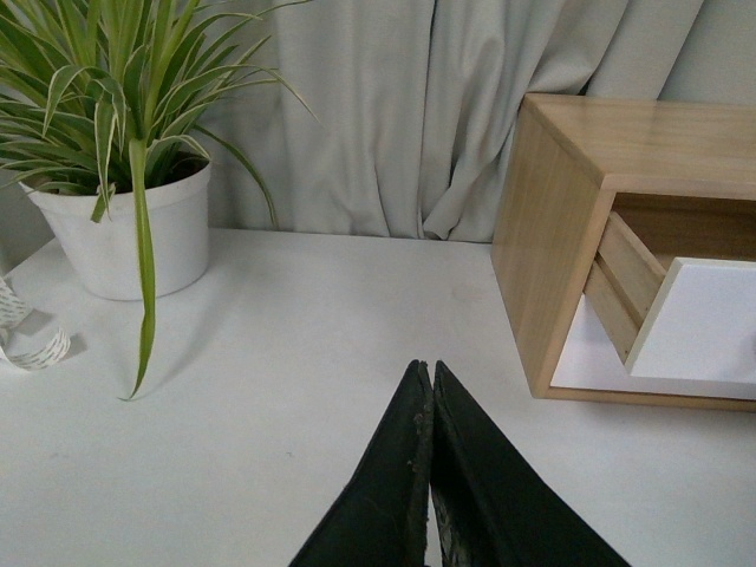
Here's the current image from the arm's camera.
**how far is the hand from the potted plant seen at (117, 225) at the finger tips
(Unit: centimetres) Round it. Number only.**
45

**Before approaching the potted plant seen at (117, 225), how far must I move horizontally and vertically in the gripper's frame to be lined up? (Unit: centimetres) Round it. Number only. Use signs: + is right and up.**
[-26, -10]

